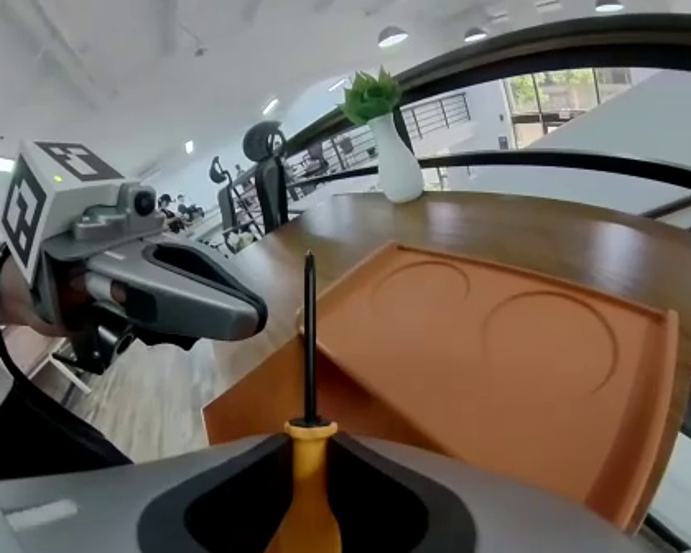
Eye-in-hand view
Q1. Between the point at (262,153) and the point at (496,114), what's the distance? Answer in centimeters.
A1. 780.9 cm

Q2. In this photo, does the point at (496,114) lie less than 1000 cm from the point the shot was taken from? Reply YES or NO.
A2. YES

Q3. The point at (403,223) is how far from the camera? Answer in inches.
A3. 20.5 in

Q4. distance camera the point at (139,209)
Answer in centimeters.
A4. 14.7 cm

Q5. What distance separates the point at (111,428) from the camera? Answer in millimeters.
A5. 1545 mm

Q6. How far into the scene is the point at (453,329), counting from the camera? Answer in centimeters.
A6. 17.9 cm

